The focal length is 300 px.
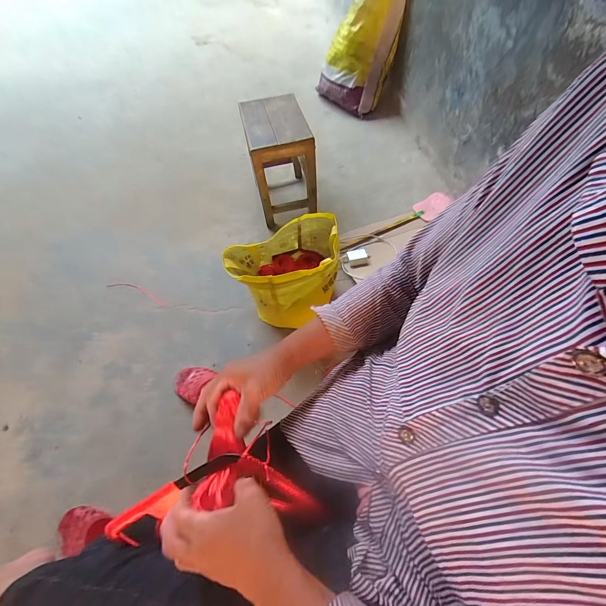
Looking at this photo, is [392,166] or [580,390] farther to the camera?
[392,166]

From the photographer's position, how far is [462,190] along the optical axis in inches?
38.94

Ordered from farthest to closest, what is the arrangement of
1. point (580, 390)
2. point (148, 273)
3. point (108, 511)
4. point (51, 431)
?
point (148, 273) > point (51, 431) > point (108, 511) > point (580, 390)

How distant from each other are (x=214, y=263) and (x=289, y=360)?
2.310 feet

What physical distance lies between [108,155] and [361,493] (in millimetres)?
1785

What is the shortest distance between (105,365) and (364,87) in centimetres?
134.0

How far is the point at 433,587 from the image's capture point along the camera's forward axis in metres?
0.26

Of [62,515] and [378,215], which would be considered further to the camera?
[378,215]

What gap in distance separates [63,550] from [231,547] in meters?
0.61

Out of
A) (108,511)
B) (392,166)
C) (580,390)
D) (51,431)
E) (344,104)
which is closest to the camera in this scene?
(580,390)

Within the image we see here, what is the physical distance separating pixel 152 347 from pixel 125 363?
3.16 inches

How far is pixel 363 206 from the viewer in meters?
1.09

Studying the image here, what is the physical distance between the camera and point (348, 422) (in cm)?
37.1

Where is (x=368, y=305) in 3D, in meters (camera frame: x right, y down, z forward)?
(0.087, 0.003, 0.407)

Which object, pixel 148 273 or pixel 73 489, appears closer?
pixel 73 489

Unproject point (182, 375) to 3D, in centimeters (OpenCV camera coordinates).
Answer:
(-31.9, 19.2, 80.4)

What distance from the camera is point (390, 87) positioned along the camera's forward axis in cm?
124.3

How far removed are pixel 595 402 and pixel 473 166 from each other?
92.7 centimetres

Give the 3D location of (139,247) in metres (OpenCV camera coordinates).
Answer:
(-0.575, -0.196, 1.071)

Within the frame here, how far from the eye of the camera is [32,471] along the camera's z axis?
0.72 metres

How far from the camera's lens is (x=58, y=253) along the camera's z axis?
3.391ft

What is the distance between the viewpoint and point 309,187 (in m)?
1.00

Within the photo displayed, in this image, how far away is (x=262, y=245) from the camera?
2.529ft
